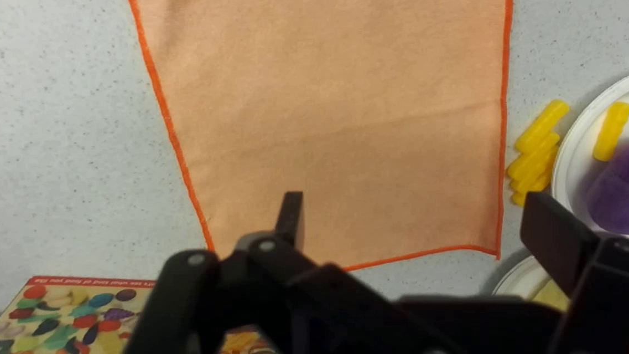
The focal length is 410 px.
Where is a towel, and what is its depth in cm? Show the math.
Location: (335, 98)
Endpoints: (161, 112), (505, 112)
Size in pixels = 505 - 161 = 344 px
Real size ~ 28.3 cm
Distance = focal length * real size / size in pixels = 410 * 28.3 / 344 = 33.7 cm
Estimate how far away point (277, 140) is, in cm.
33.6
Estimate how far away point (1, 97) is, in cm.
30.3
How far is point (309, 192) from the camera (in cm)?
35.9
